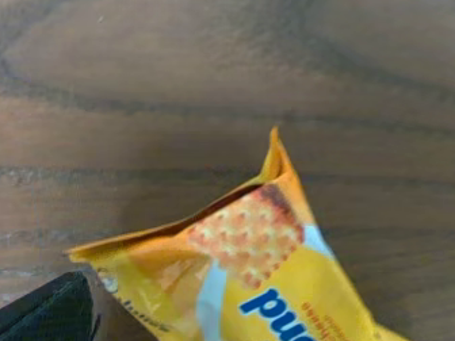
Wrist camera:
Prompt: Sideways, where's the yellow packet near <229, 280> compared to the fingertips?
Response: The lateral move that lines the hand up with the yellow packet near <229, 280> is 13 millimeters to the left.

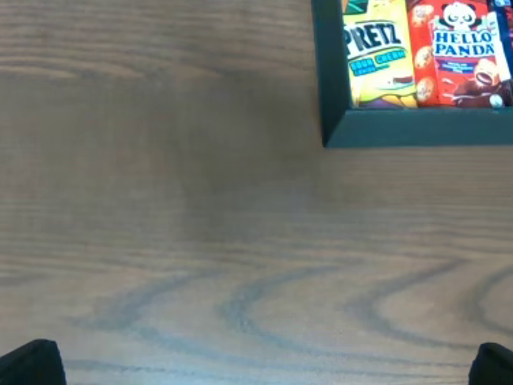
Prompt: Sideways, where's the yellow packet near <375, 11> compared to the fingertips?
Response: The lateral move that lines the hand up with the yellow packet near <375, 11> is 105 millimeters to the right.

